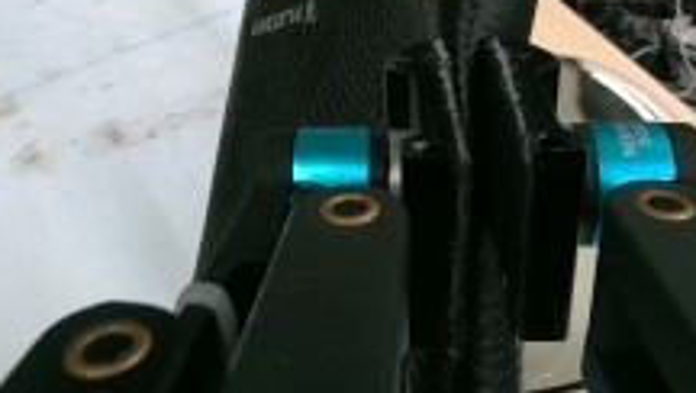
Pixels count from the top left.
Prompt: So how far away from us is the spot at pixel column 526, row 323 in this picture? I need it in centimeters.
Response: Depth: 9.6 cm.

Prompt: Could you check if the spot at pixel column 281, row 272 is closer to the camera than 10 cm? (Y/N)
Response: Y

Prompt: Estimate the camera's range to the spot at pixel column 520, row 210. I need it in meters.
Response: About 0.090 m from the camera.

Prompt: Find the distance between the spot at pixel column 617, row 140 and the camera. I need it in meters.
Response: Close to 0.089 m.

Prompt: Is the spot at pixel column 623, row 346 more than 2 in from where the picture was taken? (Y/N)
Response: Y

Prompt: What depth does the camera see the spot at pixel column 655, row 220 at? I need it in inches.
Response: Its depth is about 2.8 in.

